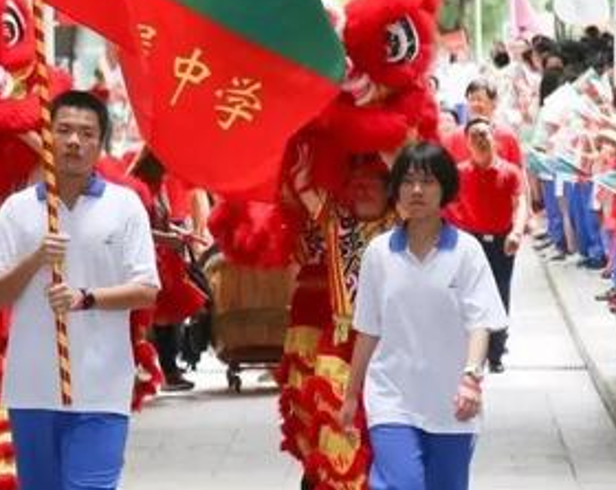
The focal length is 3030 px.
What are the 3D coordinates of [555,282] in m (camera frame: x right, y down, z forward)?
(2.24, 0.34, 27.48)

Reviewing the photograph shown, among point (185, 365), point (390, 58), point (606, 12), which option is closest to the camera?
point (390, 58)

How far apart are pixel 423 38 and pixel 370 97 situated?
0.38 m

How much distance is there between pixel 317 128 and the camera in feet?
42.8

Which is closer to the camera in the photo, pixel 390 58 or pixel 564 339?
pixel 390 58

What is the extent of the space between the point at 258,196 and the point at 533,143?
15593mm

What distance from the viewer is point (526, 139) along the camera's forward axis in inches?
1212

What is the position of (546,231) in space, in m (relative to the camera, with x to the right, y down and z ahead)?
(2.65, -0.15, 33.70)

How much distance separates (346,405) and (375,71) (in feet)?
10.5

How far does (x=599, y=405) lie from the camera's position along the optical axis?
18.4 m

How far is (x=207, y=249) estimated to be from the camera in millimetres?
19459

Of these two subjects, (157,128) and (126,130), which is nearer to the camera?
(157,128)

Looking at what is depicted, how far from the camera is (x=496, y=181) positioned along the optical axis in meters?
19.4

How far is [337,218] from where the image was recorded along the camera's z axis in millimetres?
13193

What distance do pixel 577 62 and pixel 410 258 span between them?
22.4 m

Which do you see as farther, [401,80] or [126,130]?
[126,130]

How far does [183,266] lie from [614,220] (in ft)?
11.2

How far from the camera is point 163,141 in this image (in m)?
11.1

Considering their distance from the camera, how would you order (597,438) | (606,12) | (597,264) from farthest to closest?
(606,12)
(597,264)
(597,438)

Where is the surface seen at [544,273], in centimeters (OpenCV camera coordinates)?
(229, 28, 2943)

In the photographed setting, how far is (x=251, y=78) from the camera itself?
11445mm

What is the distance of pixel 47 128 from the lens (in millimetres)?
9437

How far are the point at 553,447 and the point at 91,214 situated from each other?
6.79m
